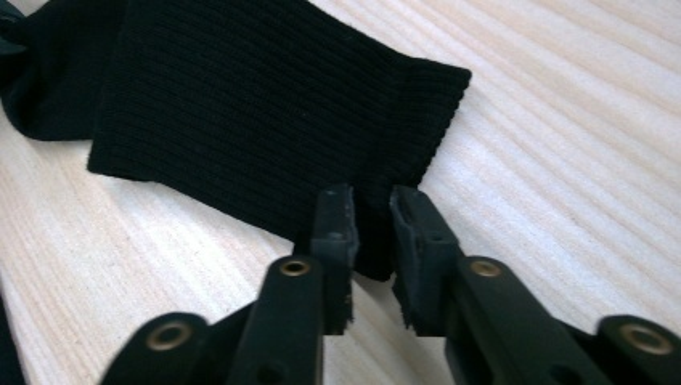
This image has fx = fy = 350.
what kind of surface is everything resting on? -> it's a pale surface with a visible wood grain.
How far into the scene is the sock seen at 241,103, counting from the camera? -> About 9.9 centimeters
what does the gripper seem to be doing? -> grasping a black sock by its cuff
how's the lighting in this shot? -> it's bright enough to see everything, with the light surface looking a bit washed out in places.
